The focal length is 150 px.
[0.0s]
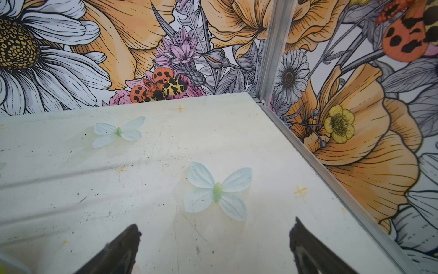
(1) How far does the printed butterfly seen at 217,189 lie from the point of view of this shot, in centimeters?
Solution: 22.2 centimetres
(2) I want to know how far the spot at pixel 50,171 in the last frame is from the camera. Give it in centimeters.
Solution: 24.6 centimetres
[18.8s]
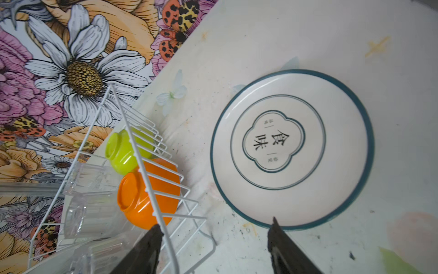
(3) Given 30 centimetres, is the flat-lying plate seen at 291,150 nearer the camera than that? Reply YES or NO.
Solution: YES
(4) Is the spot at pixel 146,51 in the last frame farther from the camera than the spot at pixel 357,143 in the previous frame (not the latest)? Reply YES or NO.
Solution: YES
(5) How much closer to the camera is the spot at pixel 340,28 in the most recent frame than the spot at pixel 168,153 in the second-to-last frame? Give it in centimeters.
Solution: 9.0 centimetres
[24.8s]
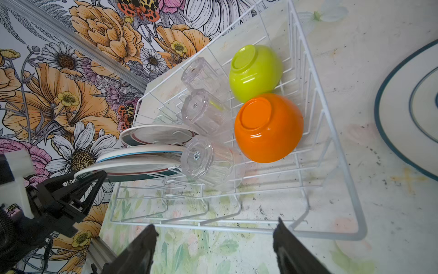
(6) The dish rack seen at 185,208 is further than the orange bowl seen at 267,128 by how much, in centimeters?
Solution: 15.5 centimetres
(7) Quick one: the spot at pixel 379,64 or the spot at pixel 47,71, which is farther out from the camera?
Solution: The spot at pixel 47,71
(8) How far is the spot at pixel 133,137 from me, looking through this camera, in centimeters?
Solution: 30.7 centimetres
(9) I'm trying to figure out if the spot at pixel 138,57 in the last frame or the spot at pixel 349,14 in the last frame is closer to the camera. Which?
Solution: The spot at pixel 349,14 in the last frame
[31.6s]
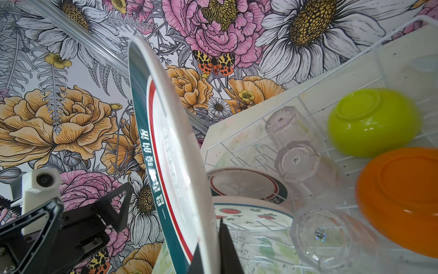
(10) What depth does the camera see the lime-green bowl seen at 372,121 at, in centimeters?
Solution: 21.4 centimetres
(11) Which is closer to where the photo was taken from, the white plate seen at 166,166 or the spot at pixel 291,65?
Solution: The white plate seen at 166,166
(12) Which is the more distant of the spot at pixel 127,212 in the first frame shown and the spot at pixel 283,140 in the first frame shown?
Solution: The spot at pixel 283,140 in the first frame shown
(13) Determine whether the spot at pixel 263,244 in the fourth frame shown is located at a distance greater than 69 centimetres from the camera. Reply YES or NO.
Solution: NO
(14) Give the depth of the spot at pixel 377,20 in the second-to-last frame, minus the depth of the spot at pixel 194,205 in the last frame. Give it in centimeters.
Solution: 17.6 centimetres
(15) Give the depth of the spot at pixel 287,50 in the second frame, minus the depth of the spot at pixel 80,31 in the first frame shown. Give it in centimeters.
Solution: -8.9 centimetres
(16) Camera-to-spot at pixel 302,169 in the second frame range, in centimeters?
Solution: 17.3 centimetres
